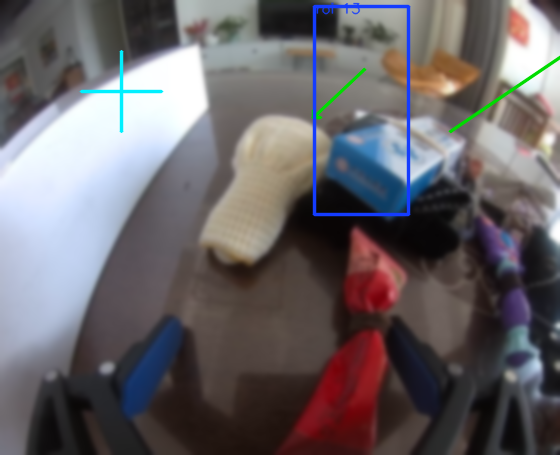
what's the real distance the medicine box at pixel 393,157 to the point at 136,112 7 inches.
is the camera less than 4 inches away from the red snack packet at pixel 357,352 Yes.
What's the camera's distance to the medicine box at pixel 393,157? 4 inches.
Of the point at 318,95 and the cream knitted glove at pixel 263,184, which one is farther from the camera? The point at 318,95.
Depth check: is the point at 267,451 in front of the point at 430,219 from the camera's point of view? Yes.
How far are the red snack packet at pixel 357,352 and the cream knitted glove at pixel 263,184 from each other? 4 inches.
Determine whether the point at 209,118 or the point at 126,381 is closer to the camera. The point at 126,381.
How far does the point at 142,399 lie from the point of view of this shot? 2 inches.
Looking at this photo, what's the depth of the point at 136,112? 6 inches.
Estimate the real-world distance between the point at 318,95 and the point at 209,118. 6 inches.
